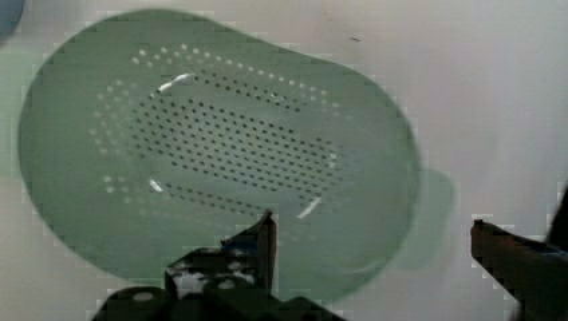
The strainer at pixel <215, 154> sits 0.29 metres from the camera.
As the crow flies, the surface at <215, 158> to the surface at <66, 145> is 0.10 metres.
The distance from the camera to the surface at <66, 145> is 0.28 metres.
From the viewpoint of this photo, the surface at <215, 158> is 0.29 metres away.
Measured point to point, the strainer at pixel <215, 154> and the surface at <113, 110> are 0.08 metres apart.
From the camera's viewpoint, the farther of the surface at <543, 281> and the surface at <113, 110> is the surface at <113, 110>.
